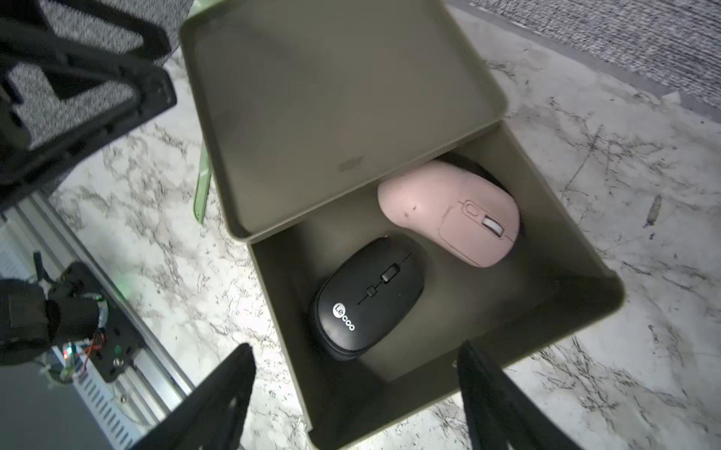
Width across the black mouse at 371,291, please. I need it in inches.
2.2in
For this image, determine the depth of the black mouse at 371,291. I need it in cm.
Somewhere near 18.0cm.
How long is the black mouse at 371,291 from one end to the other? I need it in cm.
It's about 9.0cm long.
